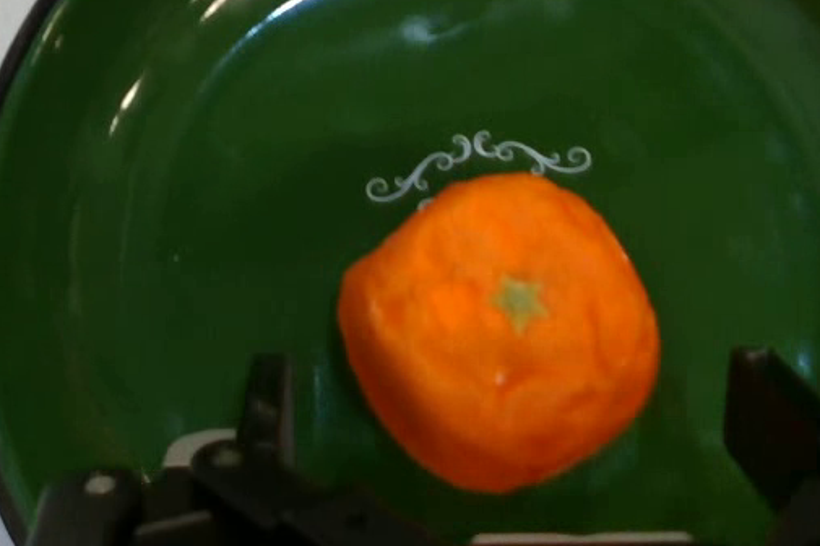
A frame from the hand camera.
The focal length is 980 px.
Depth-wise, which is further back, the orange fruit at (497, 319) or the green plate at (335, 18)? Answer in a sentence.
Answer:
Comparing the orange fruit at (497, 319) with the green plate at (335, 18), the object at greater depth is the green plate.
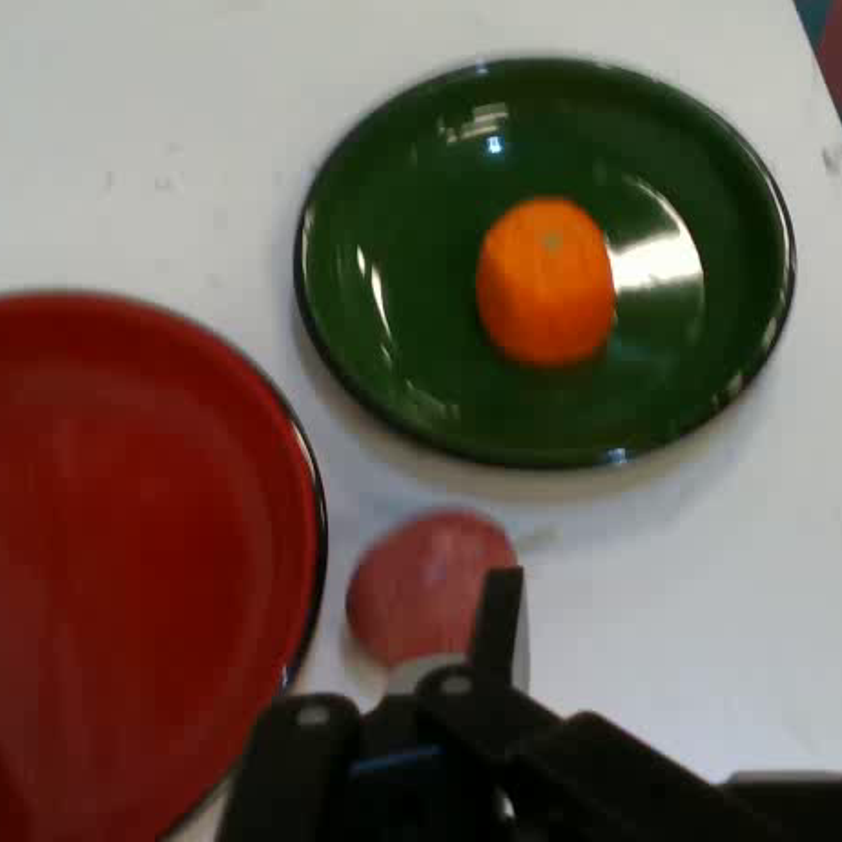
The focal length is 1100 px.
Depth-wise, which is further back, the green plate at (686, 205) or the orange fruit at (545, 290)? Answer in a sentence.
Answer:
Comparing the green plate at (686, 205) with the orange fruit at (545, 290), the object at greater depth is the green plate.
